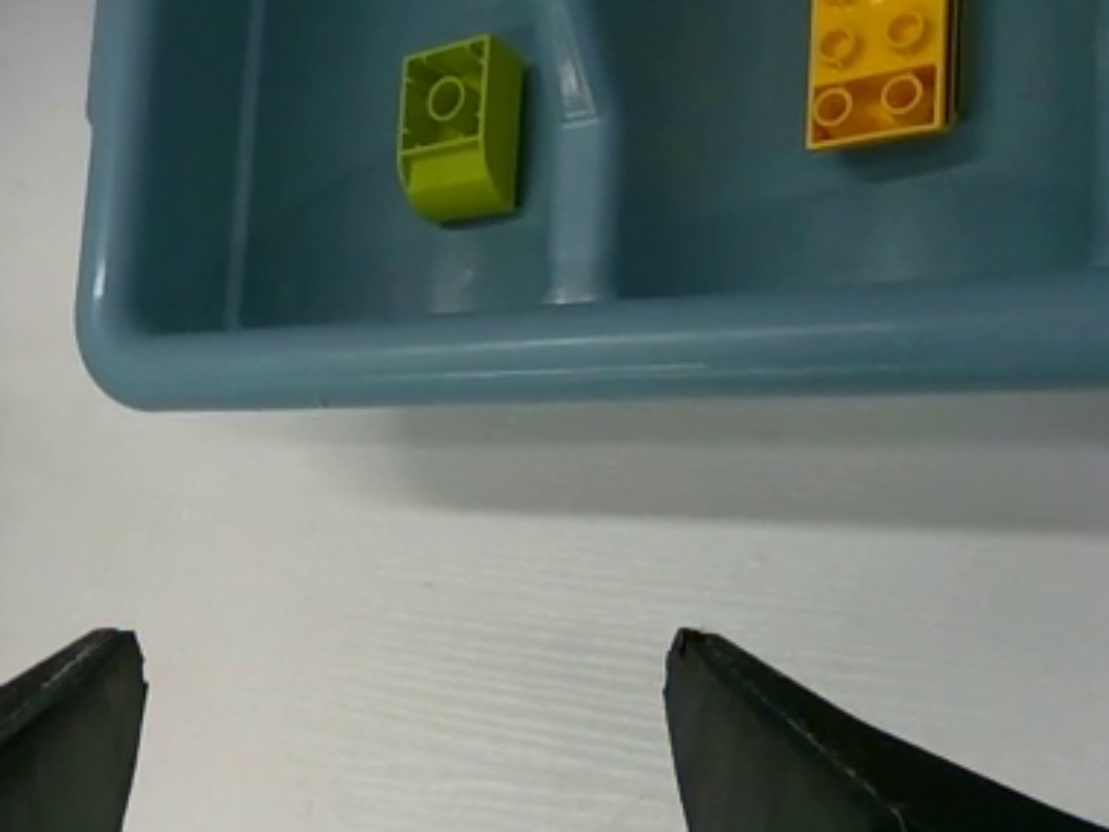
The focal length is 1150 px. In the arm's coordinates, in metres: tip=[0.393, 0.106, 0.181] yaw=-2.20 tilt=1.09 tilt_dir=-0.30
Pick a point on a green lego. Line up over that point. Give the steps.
Green lego: pixel (456, 147)
Spot straight below the gripper: (779, 650)
Error right in the image: about -0.076 m
Error up in the image: about 0.145 m
Image right, in the arm's axes = (cos(yaw), sin(yaw)) = (cos(-2.20), sin(-2.20)) = (-0.589, -0.808)
Image up, in the arm's axes = (-sin(yaw), cos(yaw)) = (0.808, -0.589)
Move = error right * image right + error up * image up = -0.076 * (-0.589, -0.808) + 0.145 * (0.808, -0.589) = (0.162, -0.024) m
Goal = tip + move = (0.393, 0.106) + (0.162, -0.024) = (0.555, 0.082) m
Distance to move = sqrt(0.162^2 + (-0.024)^2) = 0.164 m
Lined up before the move (within 0.02 m)? 0.164 >= 0.02, so no
